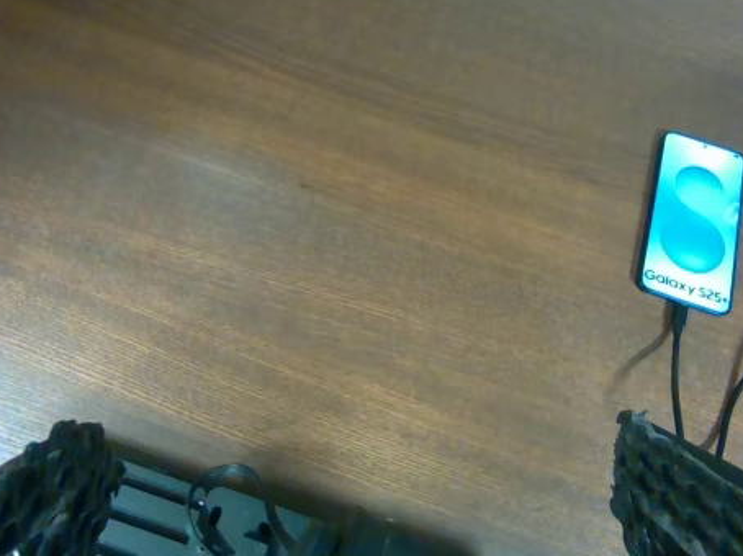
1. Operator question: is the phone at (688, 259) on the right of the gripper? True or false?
True
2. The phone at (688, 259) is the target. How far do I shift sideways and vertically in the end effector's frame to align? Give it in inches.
right 10.3, then down 4.5
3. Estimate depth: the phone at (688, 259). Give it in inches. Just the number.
16.9
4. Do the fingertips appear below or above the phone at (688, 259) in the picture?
Below
